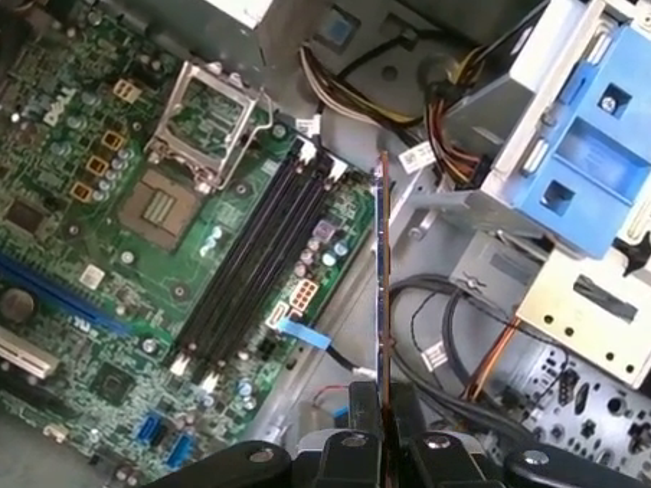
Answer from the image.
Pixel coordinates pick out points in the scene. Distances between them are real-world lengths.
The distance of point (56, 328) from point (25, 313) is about 0.021 m.
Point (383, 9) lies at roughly 0.363 m from the camera.
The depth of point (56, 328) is 0.360 m.
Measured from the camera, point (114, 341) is 0.362 m away.
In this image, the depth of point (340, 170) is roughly 0.342 m.
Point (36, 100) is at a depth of 0.350 m.
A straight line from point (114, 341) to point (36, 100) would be 0.157 m long.
